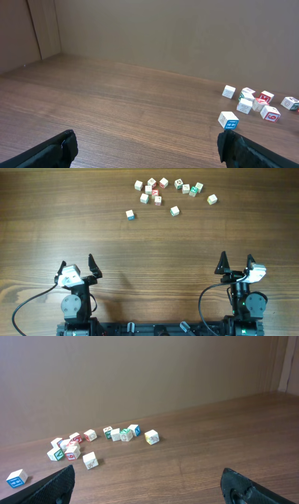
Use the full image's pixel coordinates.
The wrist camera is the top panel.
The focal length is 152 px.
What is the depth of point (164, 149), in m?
0.30
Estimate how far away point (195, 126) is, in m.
0.36
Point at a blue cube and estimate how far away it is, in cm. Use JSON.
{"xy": [228, 119], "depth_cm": 35.5}
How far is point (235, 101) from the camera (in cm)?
48.8
